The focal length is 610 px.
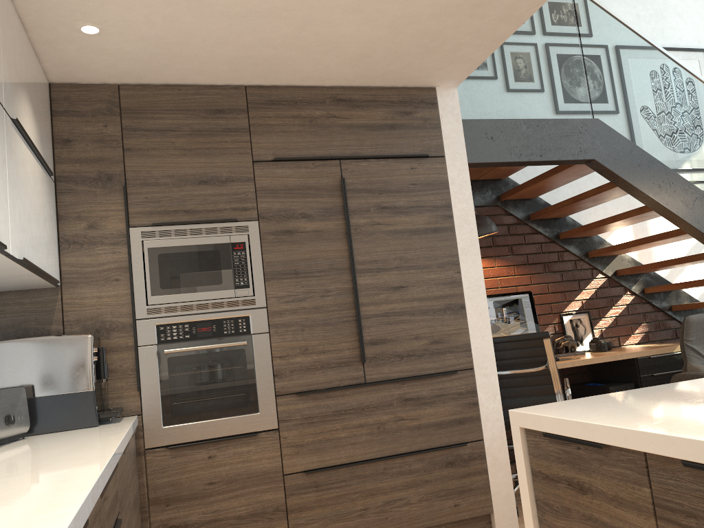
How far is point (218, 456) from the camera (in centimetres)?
278

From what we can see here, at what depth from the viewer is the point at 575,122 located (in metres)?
3.80

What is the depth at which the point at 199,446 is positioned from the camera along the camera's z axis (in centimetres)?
276

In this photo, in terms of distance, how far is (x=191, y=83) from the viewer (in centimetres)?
299

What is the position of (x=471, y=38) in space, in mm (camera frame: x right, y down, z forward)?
(559, -1054, 2855)

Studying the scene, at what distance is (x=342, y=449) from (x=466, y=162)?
1655mm

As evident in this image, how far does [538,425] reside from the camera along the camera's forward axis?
1471mm

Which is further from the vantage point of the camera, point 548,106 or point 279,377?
point 548,106

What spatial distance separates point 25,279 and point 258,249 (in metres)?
1.02

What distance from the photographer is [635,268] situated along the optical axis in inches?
195

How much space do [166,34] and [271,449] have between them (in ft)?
6.17

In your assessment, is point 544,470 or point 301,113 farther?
point 301,113

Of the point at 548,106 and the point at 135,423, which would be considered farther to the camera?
the point at 548,106

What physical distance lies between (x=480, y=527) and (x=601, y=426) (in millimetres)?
2126

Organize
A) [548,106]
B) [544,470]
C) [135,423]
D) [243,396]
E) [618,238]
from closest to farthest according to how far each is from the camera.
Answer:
1. [544,470]
2. [135,423]
3. [548,106]
4. [243,396]
5. [618,238]

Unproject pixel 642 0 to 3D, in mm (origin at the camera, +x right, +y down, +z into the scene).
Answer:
(2712, -2462, 5693)

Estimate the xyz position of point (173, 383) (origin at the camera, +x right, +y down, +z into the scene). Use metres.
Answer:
(-1.39, 0.93, 4.75)

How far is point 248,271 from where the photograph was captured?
2.94 meters

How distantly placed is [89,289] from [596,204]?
3.60 m

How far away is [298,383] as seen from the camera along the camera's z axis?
292cm

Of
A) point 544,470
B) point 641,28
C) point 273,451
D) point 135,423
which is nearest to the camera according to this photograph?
point 544,470

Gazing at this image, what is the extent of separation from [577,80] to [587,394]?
228 cm

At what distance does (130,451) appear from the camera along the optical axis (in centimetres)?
236
